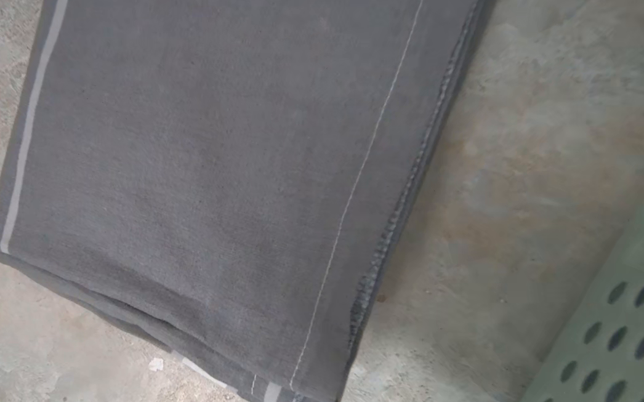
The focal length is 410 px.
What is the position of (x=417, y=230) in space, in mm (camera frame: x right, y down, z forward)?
(40, 13, 201)

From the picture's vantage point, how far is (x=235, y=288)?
0.618ft

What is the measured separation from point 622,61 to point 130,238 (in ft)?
0.72

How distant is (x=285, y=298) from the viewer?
0.593ft

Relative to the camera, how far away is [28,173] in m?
0.20

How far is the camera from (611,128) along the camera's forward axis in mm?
200

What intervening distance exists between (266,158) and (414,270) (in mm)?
81

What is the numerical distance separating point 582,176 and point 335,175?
96 millimetres

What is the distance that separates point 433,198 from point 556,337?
70 millimetres

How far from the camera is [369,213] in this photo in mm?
183

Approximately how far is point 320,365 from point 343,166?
0.259 feet

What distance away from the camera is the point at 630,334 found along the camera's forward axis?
0.14m

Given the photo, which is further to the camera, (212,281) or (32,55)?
(32,55)

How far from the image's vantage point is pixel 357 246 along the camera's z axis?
0.590 ft

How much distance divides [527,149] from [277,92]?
107mm

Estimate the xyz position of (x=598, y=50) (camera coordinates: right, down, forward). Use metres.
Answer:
(0.104, -0.053, 0.204)

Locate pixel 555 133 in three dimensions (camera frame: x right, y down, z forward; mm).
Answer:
(90, -24, 202)

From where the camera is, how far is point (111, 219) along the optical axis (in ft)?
0.64

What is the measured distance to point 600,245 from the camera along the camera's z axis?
0.19 metres
